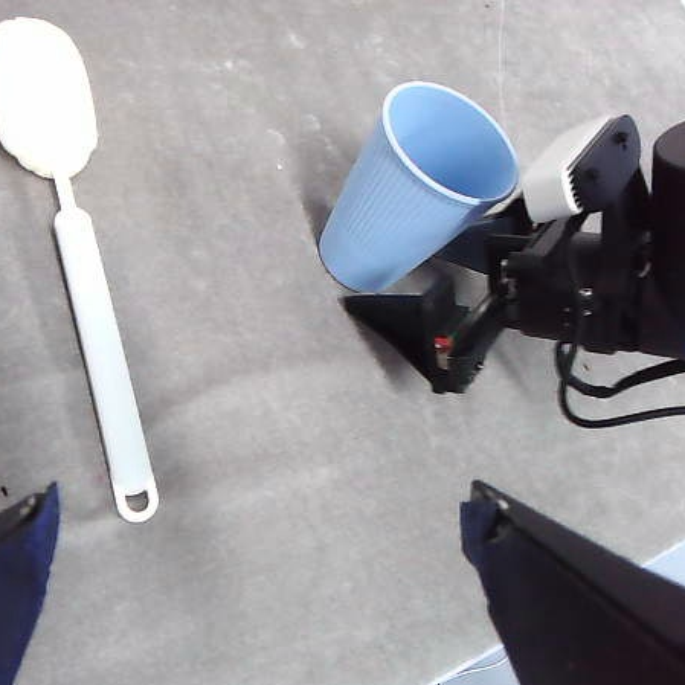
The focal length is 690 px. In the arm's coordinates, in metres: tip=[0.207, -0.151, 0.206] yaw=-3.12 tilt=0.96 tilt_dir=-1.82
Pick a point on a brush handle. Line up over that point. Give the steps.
Brush handle: pixel (131, 473)
Spot straight below the gripper: (94, 666)
Offset right in the picture ≈ 0.005 m
Offset up in the picture ≈ 0.082 m
Picture right, in the arm's axes = (cos(yaw), sin(yaw)) = (cos(-3.12), sin(-3.12)) = (-1.000, -0.022)
Picture up, in the arm's axes = (-sin(yaw), cos(yaw)) = (0.022, -1.000)
Move = offset right × picture right + offset up × picture up = 0.005 × (-1.000, -0.022) + 0.082 × (0.022, -1.000) = (-0.003, -0.082) m
New position = tip + move = (0.207, -0.151) + (-0.003, -0.082) = (0.204, -0.233) m
Length of the move = √((-0.003)² + (-0.082)²) = 0.082 m
Lined up before moving (within 0.02 m)? 0.082 ≥ 0.02, so no
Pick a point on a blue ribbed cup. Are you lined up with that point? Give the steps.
Blue ribbed cup: pixel (437, 164)
Spot straight below the gripper: (94, 666)
Offset right in the picture ≈ 0.153 m
Offset up in the picture ≈ 0.270 m
Picture right, in the arm's axes = (cos(yaw), sin(yaw)) = (cos(-3.12), sin(-3.12)) = (-1.000, -0.022)
Picture up, in the arm's axes = (-sin(yaw), cos(yaw)) = (0.022, -1.000)
Move = offset right × picture right + offset up × picture up = 0.153 × (-1.000, -0.022) + 0.270 × (0.022, -1.000) = (-0.147, -0.273) m
New position = tip + move = (0.207, -0.151) + (-0.147, -0.273) = (0.060, -0.424) m
Length of the move = √((-0.147)² + (-0.273)²) = 0.310 m
Lined up (within 0.02 m)? 0.310 ≥ 0.02, so no
